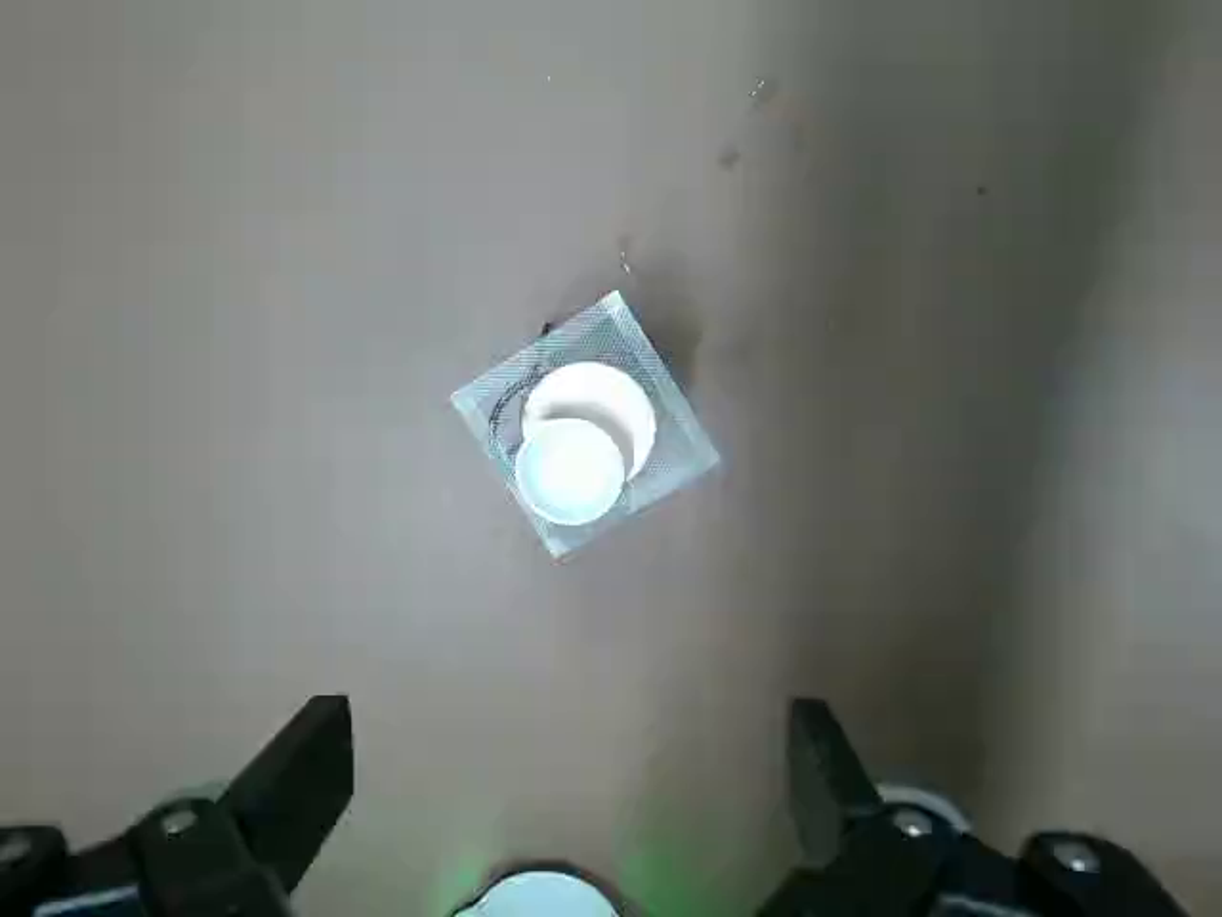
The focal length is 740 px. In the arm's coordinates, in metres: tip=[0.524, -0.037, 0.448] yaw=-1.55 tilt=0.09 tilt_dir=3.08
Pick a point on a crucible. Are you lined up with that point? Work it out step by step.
Crucible: pixel (579, 440)
Spot straight below the gripper: (612, 446)
Error right in the picture ~ -0.020 m
Error up in the picture ~ 0.004 m
Picture right, in the arm's axes = (cos(yaw), sin(yaw)) = (cos(-1.55), sin(-1.55)) = (0.021, -1.000)
Picture up, in the arm's axes = (-sin(yaw), cos(yaw)) = (1.000, 0.021)
Move = error right * picture right + error up * picture up = -0.020 * (0.021, -1.000) + 0.004 * (1.000, 0.021) = (0.004, 0.020) m
Goal = tip + move = (0.524, -0.037) + (0.004, 0.020) = (0.528, -0.017) m
Distance to move = sqrt(0.004**2 + 0.020**2) = 0.02040 m
Lined up (within 0.02 m)? 0.02040 >= 0.02, so no
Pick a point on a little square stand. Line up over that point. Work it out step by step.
Little square stand: pixel (673, 459)
Spot straight below the gripper: (612, 446)
Error right in the picture ~ 0.038 m
Error up in the picture ~ -0.012 m
Picture right, in the arm's axes = (cos(yaw), sin(yaw)) = (cos(-1.55), sin(-1.55)) = (0.021, -1.000)
Picture up, in the arm's axes = (-sin(yaw), cos(yaw)) = (1.000, 0.021)
Move = error right * picture right + error up * picture up = 0.038 * (0.021, -1.000) + (-0.012) * (1.000, 0.021) = (-0.011, -0.038) m
Goal = tip + move = (0.524, -0.037) + (-0.011, -0.038) = (0.513, -0.075) m
Distance to move = sqrt((-0.011)**2 + (-0.038)**2) = 0.040 m
Lined up before the move (within 0.02 m)? 0.040 >= 0.02, so no
